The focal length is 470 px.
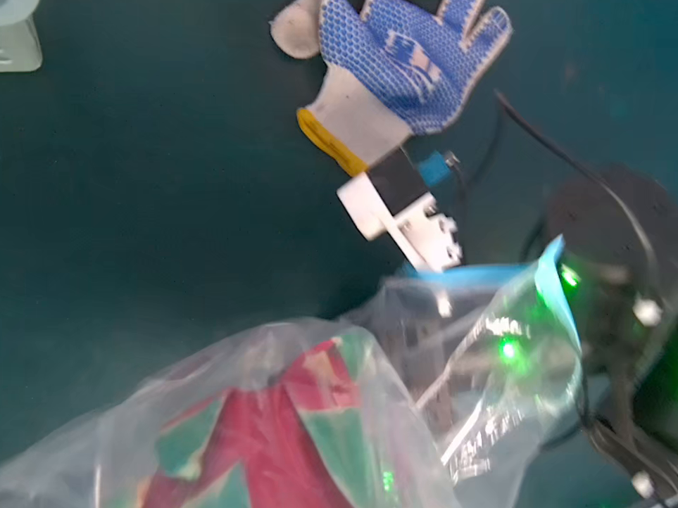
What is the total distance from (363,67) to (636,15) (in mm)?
314

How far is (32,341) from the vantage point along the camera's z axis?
0.298 metres

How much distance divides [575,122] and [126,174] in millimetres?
373

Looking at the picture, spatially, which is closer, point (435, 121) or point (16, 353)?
point (16, 353)

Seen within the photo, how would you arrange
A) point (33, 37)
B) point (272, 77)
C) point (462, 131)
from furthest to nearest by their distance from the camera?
point (462, 131) → point (272, 77) → point (33, 37)

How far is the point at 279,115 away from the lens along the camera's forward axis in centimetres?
33.9

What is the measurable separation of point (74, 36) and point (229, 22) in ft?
0.286

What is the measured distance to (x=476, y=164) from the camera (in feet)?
1.282

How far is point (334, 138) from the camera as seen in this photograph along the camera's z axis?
341mm

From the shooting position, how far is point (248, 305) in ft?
1.101

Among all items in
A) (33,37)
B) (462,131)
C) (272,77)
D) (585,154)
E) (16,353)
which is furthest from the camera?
(585,154)

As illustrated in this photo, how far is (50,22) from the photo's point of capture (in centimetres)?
30.0

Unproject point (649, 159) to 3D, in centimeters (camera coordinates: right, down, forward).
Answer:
(32.2, -9.1, 45.8)

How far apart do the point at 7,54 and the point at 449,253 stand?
24.5cm

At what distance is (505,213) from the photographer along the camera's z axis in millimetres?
401

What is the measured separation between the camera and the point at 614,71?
439 millimetres

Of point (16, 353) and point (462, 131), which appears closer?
point (16, 353)

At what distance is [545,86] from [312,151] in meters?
0.224

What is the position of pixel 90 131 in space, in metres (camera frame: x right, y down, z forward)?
(-0.143, -0.066, 0.306)

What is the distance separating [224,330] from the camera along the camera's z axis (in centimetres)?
33.1

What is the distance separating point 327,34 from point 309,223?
0.386 feet

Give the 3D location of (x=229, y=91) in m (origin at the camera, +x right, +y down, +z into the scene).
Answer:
(-0.068, -0.097, 0.329)

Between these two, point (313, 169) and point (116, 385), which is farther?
point (313, 169)
